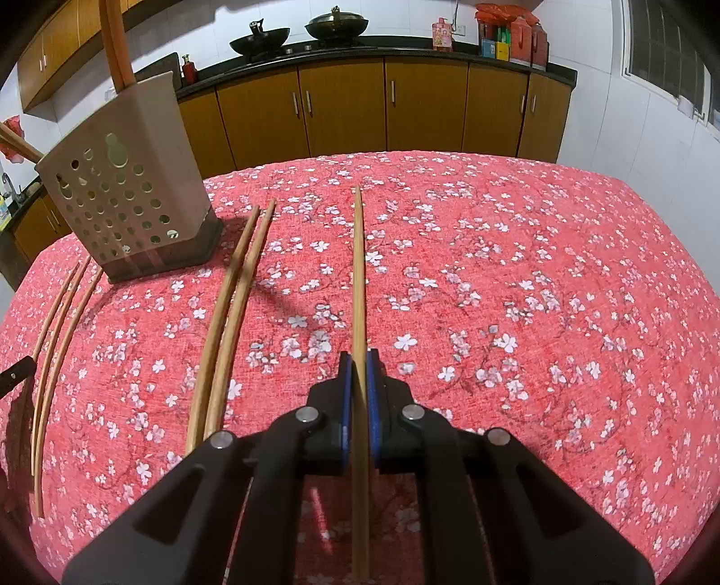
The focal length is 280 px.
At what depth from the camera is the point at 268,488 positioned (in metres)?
0.050

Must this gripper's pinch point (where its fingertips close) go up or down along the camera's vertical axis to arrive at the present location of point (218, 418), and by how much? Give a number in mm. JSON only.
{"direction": "down", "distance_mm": 25}

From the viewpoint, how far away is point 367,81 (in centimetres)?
96.7

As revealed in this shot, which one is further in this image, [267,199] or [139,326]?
[267,199]

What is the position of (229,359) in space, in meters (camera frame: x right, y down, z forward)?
(-0.069, 0.036, 0.135)

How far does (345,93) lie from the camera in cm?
100.2

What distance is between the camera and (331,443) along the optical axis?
0.229ft

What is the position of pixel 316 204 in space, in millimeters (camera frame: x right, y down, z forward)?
(-37, -77, 228)

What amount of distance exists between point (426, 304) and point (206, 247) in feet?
0.549

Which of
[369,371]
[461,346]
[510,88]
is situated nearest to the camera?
[369,371]

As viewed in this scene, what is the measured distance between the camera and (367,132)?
3.839 feet

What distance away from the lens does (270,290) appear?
0.166m

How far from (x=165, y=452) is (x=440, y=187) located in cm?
29.2

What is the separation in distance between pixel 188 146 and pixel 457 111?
4.569ft

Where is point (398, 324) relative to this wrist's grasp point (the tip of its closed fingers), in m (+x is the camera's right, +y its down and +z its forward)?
(0.020, -0.020, 0.016)

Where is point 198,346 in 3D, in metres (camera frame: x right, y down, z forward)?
(-0.094, 0.031, 0.141)

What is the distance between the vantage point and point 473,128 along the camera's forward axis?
1184mm

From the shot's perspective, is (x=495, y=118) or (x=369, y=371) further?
(x=495, y=118)

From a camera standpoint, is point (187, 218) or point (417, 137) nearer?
point (187, 218)

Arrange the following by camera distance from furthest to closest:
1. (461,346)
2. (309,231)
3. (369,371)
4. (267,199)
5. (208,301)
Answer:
(267,199) → (309,231) → (208,301) → (461,346) → (369,371)

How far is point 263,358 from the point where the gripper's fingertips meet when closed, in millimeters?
51

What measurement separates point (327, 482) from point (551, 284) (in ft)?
0.587

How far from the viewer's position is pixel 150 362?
0.133m

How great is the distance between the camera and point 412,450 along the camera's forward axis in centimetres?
6.8

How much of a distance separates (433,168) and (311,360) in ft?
0.784

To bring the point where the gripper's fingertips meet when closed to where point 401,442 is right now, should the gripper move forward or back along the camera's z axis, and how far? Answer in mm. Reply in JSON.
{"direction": "back", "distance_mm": 59}

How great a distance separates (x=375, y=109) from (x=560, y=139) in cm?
122.5
